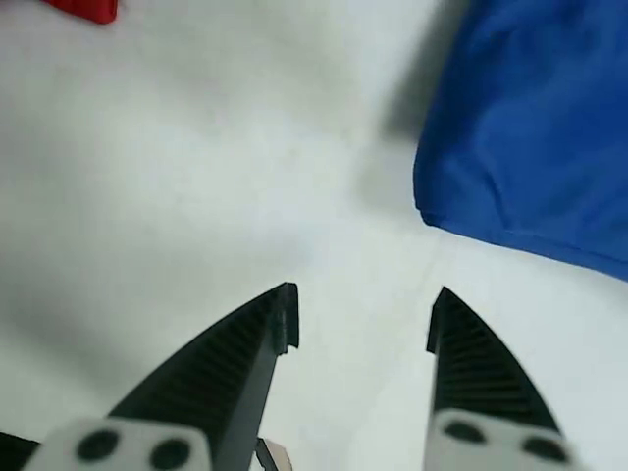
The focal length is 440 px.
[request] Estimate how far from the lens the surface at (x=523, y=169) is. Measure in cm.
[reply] 13.5 centimeters.
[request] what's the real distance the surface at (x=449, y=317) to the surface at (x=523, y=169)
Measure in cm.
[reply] 5.3 centimeters.
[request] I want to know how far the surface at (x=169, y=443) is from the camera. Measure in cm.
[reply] 7.2 centimeters.
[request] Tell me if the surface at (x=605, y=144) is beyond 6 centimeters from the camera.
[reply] Yes.
